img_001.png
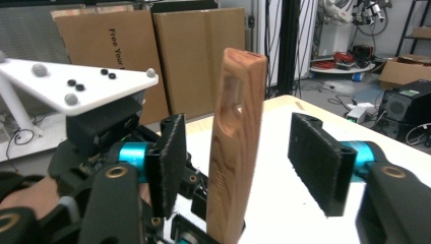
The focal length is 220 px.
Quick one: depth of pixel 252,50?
2.1 m
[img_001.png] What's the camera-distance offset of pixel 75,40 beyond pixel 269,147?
1.0 m
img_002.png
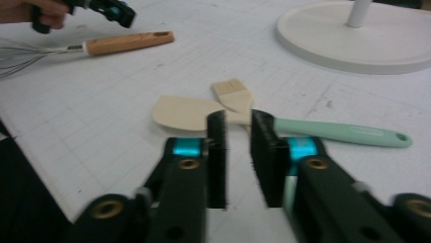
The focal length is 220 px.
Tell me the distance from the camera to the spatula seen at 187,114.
0.2 m
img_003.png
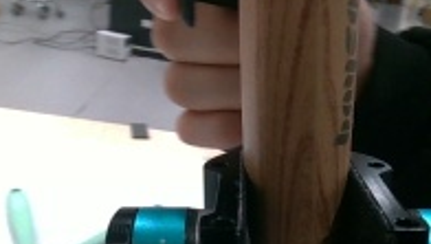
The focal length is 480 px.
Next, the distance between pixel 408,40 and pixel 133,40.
3.1 m
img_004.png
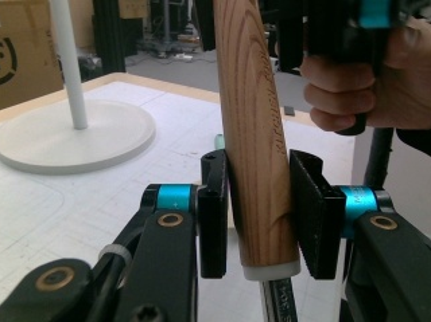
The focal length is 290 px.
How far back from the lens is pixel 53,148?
0.4 m
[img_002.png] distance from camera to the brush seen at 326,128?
0.2 m
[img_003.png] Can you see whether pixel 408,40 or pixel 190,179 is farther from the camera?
Pixel 190,179
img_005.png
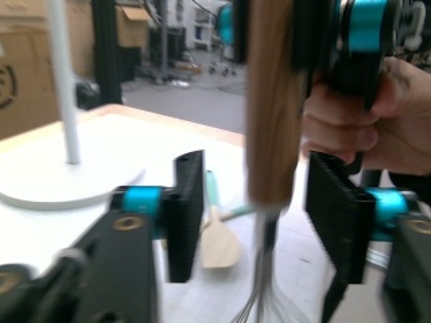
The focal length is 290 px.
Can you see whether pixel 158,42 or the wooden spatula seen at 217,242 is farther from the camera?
Pixel 158,42
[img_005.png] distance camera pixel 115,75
1.4 m
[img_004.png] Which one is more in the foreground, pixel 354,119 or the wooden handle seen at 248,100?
The wooden handle seen at 248,100
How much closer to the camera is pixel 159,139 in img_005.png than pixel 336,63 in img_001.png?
2.1 m
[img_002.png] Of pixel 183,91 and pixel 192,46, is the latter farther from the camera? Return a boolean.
True
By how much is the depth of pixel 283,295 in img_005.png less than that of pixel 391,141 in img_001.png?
0.2 m
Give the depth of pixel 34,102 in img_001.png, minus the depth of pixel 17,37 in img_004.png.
0.6 m
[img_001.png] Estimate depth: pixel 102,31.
1.5 m
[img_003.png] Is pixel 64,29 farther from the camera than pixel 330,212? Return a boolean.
True
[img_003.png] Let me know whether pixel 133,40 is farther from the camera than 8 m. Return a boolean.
False
